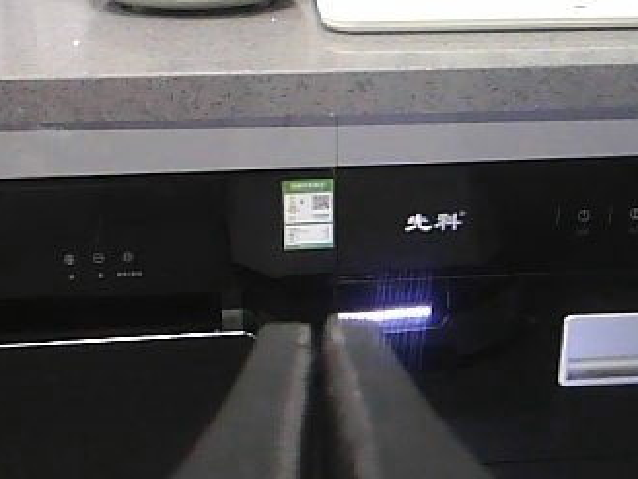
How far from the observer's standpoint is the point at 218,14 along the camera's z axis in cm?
95.8

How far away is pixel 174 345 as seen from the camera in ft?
2.79

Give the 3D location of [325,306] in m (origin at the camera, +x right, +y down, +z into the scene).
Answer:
(0.006, 0.060, 0.880)

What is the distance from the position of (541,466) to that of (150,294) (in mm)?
421

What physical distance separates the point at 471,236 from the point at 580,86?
163mm

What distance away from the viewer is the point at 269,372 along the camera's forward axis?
10.2 centimetres

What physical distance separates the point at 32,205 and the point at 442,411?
426 mm

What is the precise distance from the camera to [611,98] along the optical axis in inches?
31.65

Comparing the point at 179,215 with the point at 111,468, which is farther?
the point at 111,468

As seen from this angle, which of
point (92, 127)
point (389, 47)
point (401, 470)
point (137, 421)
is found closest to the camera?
point (401, 470)

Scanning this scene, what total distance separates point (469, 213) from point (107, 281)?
32.3 cm

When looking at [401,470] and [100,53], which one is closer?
[401,470]

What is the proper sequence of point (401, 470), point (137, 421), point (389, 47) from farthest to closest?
1. point (137, 421)
2. point (389, 47)
3. point (401, 470)

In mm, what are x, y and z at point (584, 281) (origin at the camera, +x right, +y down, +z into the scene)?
(243, 37, 893)

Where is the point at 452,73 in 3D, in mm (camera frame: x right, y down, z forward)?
(110, -136, 782)

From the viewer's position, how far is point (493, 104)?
797 mm

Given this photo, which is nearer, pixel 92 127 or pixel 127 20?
pixel 92 127

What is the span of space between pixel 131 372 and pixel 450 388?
296 millimetres

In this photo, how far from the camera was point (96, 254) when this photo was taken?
83.5 centimetres

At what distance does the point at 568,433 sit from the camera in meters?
0.96

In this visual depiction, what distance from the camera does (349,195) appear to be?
83.5cm

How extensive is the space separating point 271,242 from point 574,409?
344mm

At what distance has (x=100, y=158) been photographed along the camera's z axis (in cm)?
79.6
